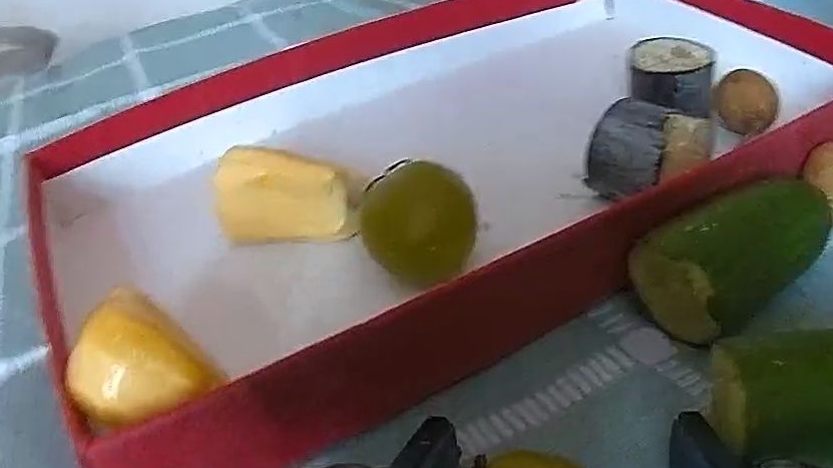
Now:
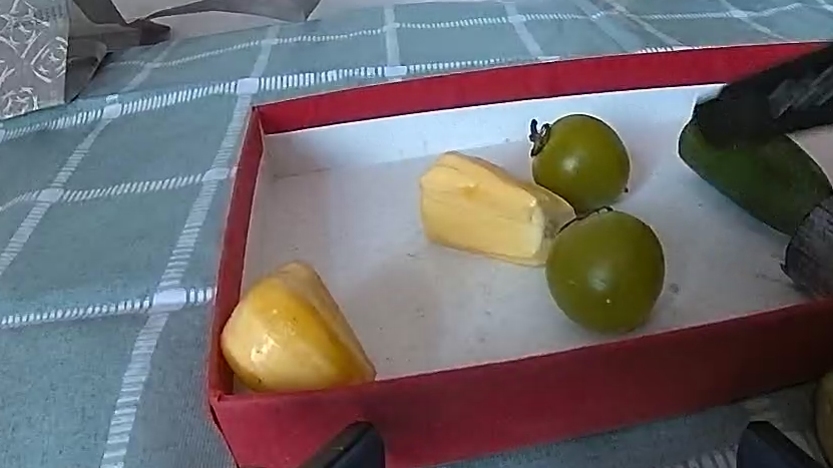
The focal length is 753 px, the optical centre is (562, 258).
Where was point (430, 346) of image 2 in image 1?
[267, 342]
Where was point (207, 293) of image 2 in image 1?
[30, 353]
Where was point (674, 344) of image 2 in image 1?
[509, 268]
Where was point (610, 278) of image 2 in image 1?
[432, 221]
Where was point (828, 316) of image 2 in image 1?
[647, 207]
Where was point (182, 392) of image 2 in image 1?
[40, 460]
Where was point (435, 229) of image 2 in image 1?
[236, 229]
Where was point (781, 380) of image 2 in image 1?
[618, 281]
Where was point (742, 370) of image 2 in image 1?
[581, 279]
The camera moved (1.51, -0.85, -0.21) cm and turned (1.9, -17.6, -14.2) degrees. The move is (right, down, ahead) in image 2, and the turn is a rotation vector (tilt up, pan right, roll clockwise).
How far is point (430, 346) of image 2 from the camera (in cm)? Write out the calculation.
Match in image 1: (267, 342)
Lens distortion: too large to triangulate
Depth by eye ≈ 22.0 cm
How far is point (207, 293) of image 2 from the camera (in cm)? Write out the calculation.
Match in image 1: (30, 353)
Lens distortion: too large to triangulate
Depth by eye ≈ 24.4 cm
